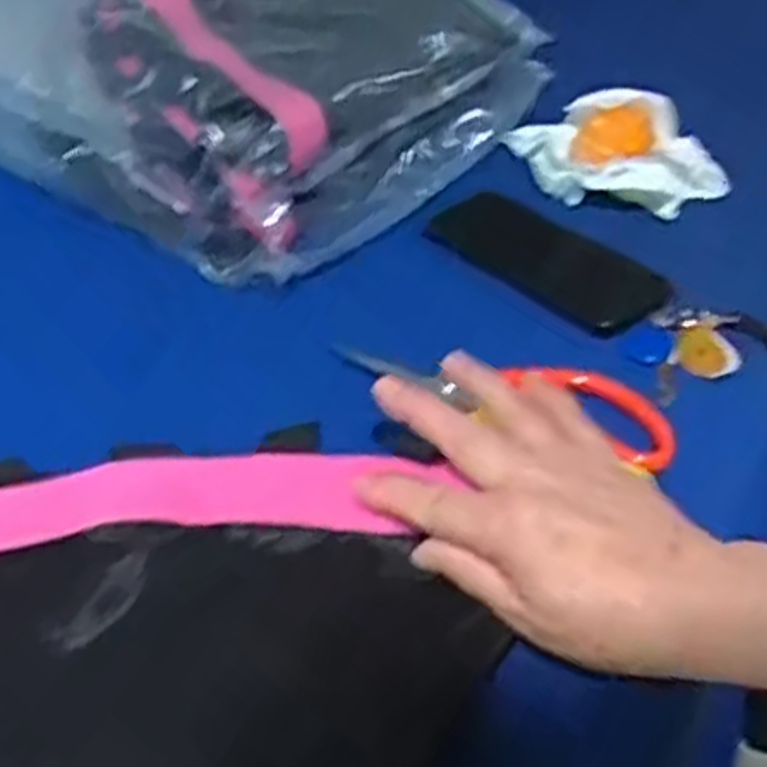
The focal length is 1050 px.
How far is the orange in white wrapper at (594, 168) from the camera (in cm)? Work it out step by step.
Endpoints: (509, 150), (709, 152)
Actual size ≈ 15.4 cm
Apparent size = √((709 − 509)² + (152 − 150)²) = 200 px
Distance = focal length × actual size / apparent size = 1050 × 15.4 / 200 = 80.8 cm
